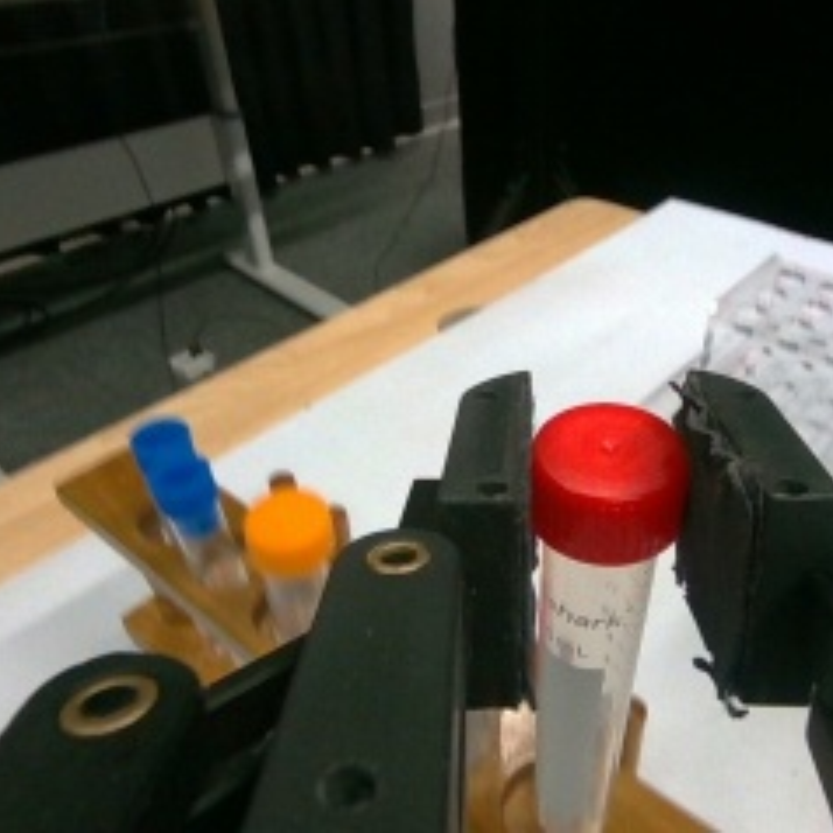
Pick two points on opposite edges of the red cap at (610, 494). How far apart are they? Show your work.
Real span: about 2.0 cm
Opposite edges: (610, 404), (610, 565)
Span in the image = 565 - 404 = 161 px
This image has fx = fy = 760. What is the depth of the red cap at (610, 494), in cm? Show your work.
Depth = focal length * real span / span in the image = 760 * 2.0 / 161 = 9.4 cm
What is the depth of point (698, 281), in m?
0.56
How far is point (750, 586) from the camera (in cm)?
7.5
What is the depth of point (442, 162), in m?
2.53
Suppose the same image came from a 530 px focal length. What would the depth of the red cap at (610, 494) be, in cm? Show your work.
Depth = focal length * real span / span in the image = 530 * 2.0 / 161 = 6.6 cm
